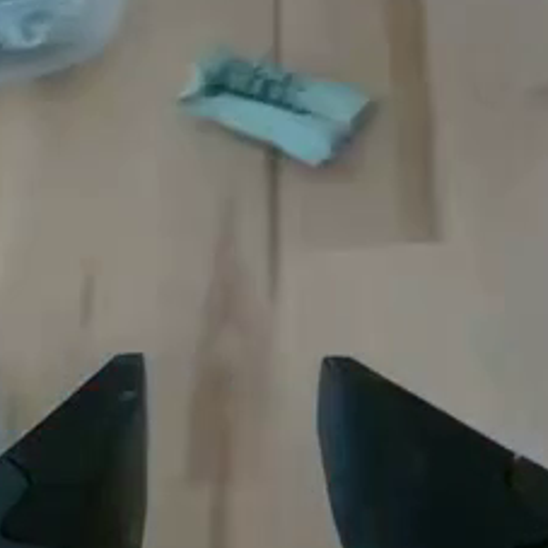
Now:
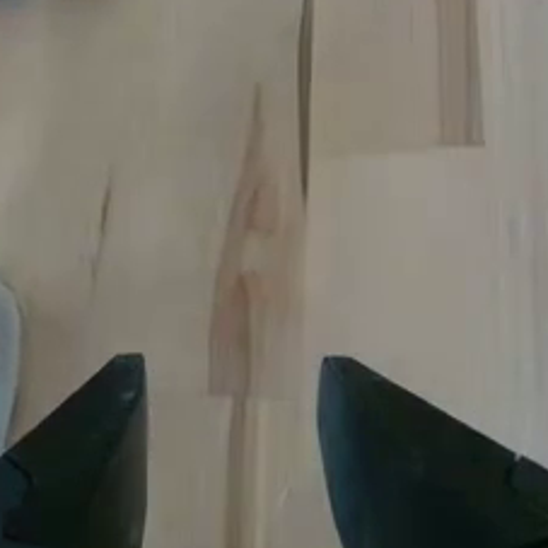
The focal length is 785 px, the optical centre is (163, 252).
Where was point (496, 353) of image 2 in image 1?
hidden
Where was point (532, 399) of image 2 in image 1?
hidden
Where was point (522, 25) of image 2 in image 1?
[474, 126]
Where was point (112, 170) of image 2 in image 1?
[92, 262]
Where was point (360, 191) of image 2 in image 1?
[329, 285]
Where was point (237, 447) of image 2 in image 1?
[217, 536]
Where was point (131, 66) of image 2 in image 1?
[109, 160]
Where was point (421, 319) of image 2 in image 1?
hidden
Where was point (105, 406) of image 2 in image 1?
on the gripper
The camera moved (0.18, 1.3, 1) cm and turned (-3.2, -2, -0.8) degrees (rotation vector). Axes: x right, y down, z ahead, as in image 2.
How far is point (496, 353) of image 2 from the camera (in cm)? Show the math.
In image 1: hidden, so can't triangulate
Depth: about 17.4 cm
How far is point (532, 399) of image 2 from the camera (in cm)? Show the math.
In image 1: hidden, so can't triangulate
Depth: about 16.8 cm
